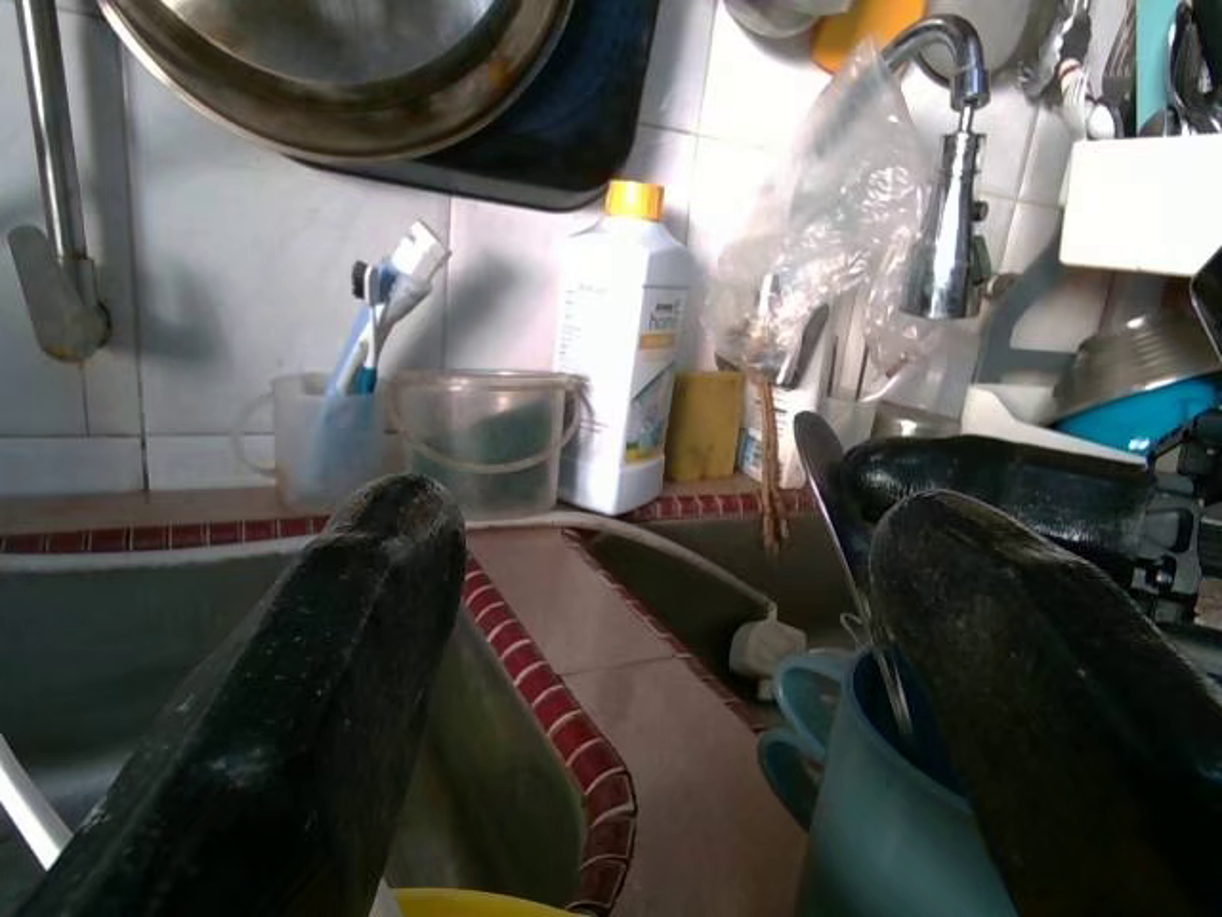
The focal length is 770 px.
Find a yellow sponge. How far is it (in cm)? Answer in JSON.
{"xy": [707, 409], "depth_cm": 63.5}
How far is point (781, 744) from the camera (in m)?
0.23
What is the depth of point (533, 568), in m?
0.45
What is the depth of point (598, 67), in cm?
49.4
